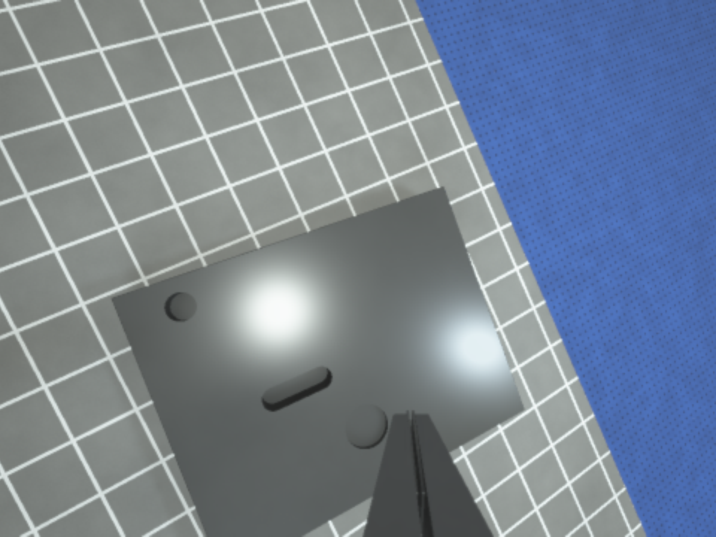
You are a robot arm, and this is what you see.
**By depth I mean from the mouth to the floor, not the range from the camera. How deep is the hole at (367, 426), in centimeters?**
0.4

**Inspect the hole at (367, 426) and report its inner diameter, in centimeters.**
2.7

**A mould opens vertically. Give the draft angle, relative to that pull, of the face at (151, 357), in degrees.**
90

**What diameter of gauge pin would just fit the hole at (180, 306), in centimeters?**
1.6

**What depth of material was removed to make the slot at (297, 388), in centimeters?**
1.8

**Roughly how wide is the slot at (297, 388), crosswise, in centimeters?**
1.4

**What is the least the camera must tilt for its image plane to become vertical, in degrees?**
76

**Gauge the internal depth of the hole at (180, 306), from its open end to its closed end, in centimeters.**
1.5

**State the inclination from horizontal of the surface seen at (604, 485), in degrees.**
0

